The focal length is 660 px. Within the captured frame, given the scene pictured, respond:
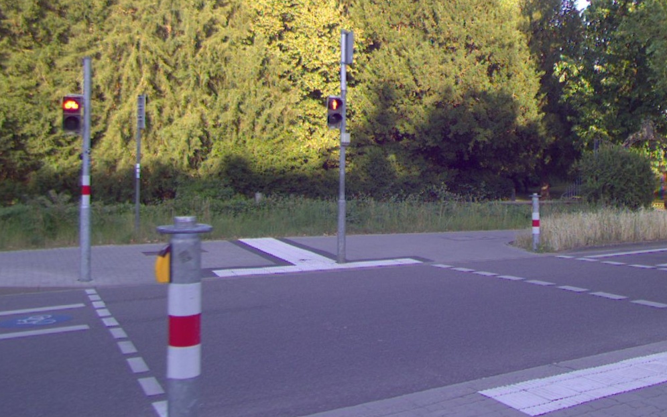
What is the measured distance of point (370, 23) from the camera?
120 ft

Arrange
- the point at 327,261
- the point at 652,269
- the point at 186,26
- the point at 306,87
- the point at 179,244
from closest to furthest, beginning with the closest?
the point at 652,269
the point at 327,261
the point at 179,244
the point at 186,26
the point at 306,87

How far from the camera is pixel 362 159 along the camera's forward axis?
33.8m

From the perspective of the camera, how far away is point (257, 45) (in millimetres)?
30923

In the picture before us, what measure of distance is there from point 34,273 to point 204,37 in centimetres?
2296

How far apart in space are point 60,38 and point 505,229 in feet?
84.0

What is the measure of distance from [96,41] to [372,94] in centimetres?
1403

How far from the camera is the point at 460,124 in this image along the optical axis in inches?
1305

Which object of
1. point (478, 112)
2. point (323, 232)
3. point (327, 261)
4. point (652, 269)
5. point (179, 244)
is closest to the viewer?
point (652, 269)

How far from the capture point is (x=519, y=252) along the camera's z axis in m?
12.9

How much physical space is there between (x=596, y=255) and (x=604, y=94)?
34.0 metres

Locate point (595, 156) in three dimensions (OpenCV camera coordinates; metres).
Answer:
(12.73, -2.39, 30.84)

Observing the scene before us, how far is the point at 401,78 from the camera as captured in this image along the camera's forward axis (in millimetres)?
33911

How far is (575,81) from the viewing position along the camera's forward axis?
147 feet

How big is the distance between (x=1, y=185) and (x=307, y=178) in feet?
44.1

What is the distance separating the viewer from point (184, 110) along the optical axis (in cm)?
3227

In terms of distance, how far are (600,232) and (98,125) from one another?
26304 mm

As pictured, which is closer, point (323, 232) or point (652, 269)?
point (652, 269)

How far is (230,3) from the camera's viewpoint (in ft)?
117

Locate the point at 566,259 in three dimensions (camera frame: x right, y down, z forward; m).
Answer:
(4.33, 0.92, 12.00)

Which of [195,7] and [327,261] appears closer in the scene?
[327,261]

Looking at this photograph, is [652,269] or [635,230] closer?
[652,269]

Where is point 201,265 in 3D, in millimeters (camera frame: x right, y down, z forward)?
(-2278, 941, 12040)
